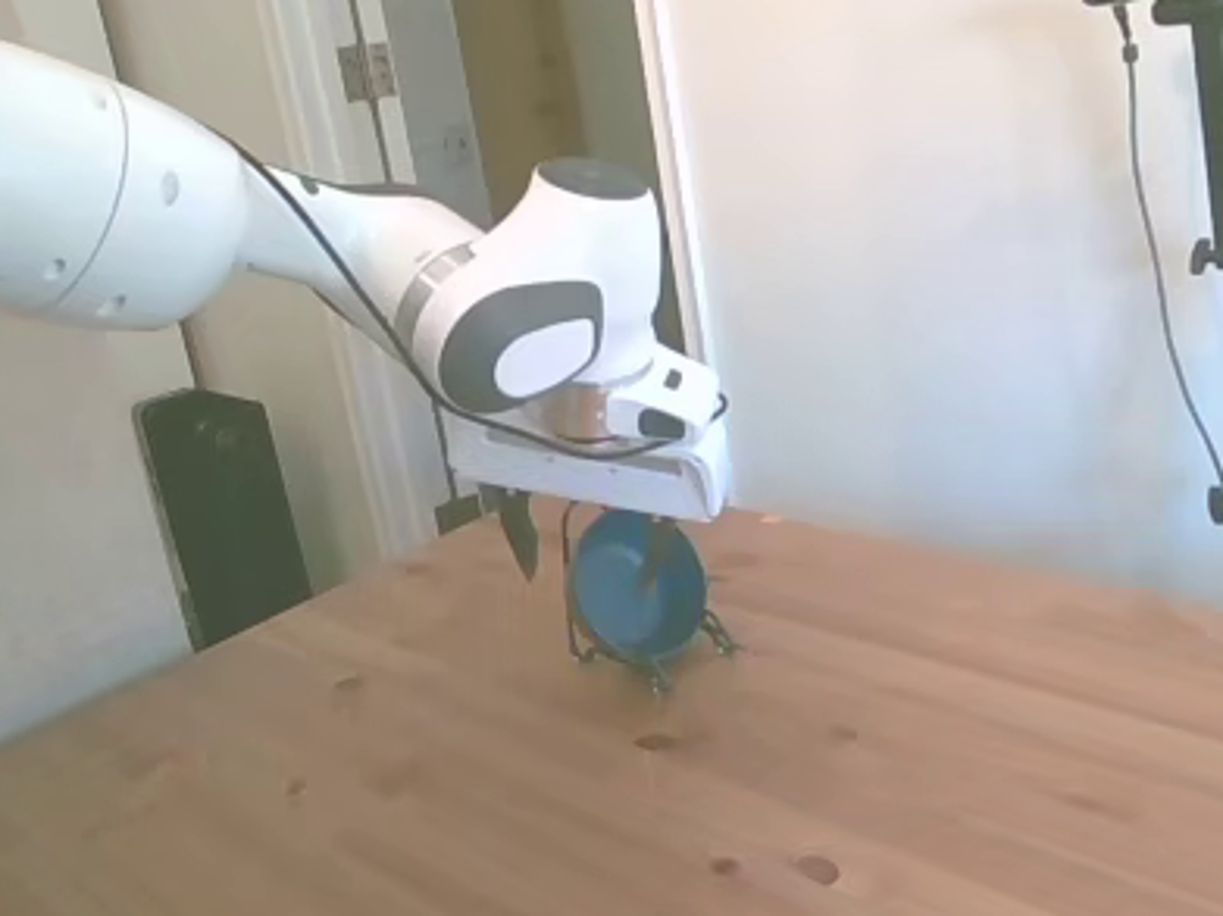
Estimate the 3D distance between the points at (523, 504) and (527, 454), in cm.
5.4
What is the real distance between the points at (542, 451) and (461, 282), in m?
0.196
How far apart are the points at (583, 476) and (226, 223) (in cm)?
37.0
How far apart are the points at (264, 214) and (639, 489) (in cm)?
31.5
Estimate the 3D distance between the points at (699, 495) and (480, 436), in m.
0.159
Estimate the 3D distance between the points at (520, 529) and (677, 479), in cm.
14.1
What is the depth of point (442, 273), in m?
0.708
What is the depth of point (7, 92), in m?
0.472
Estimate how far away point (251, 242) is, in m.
0.685
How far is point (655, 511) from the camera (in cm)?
87.2
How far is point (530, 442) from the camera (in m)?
0.861
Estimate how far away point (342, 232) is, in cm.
73.7
